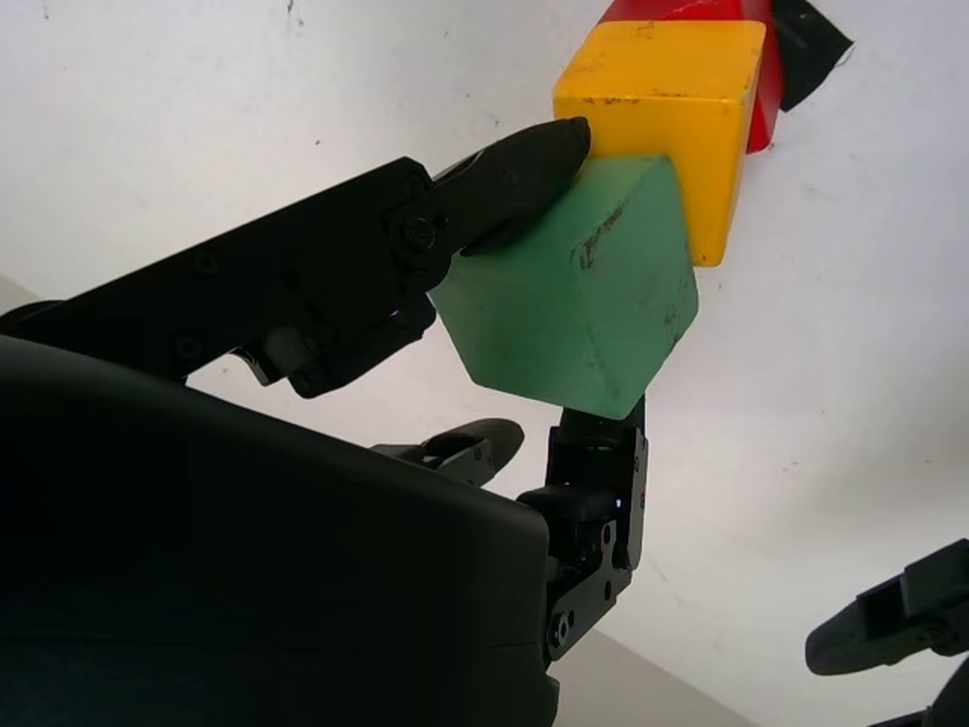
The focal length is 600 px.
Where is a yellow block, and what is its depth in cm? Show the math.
Position in the image: (663, 87)
Opposite edges: (556, 112), (744, 146)
Apparent size = sqrt((744 - 556)**2 + (146 - 112)**2) = 191 px
Physical size ~ 4.6 cm
Depth = focal length * physical size / apparent size = 600 * 4.6 / 191 = 14.5 cm
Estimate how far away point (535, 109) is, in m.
0.257
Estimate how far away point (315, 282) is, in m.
0.084
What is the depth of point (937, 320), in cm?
26.0
